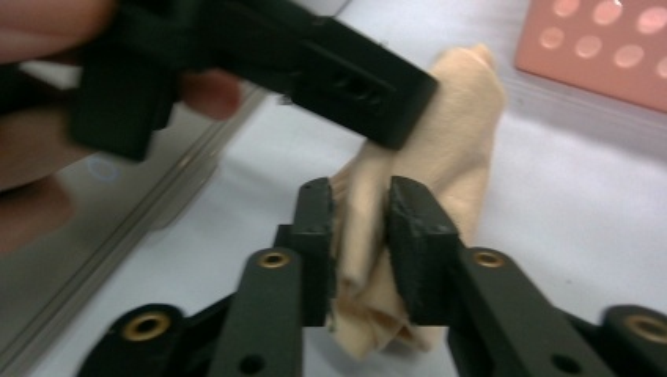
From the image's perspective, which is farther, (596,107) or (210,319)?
(596,107)

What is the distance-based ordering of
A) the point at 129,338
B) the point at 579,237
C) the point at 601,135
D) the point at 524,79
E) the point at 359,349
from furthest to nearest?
the point at 524,79, the point at 601,135, the point at 579,237, the point at 359,349, the point at 129,338

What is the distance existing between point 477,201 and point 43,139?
0.359 ft

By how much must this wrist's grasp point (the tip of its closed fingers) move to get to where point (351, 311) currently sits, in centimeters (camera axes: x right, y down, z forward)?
(-0.3, 3.0, -1.1)

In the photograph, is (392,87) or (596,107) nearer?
(392,87)

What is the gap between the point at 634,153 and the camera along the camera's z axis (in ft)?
0.461

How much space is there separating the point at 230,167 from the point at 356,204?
0.305 feet

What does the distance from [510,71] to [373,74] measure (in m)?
0.129

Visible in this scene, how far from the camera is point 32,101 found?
81 mm

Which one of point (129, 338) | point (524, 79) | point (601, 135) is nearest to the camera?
point (129, 338)

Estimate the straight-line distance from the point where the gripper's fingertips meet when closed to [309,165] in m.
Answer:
0.053

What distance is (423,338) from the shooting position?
0.287 ft

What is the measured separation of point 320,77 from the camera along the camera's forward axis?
0.081 metres

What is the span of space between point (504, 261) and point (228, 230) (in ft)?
0.360

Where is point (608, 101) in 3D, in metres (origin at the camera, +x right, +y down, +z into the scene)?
(0.128, -0.040, 0.158)

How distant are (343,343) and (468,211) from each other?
0.171ft

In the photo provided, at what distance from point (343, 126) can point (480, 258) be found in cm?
4.6

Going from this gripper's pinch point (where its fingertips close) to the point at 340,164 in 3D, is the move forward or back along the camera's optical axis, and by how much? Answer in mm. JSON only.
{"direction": "forward", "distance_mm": 45}

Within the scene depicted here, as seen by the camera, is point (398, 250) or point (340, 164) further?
point (340, 164)

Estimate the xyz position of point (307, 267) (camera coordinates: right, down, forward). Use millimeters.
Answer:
(-5, 16, 70)

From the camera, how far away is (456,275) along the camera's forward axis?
0.066m

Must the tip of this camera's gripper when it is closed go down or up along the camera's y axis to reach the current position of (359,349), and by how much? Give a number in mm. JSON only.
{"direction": "down", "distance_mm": 41}

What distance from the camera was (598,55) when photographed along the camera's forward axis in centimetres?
14.7

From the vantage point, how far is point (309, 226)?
2.85 inches

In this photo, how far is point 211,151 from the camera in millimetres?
168

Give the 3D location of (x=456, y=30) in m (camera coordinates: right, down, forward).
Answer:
(0.075, -0.095, 0.204)

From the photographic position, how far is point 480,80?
89mm
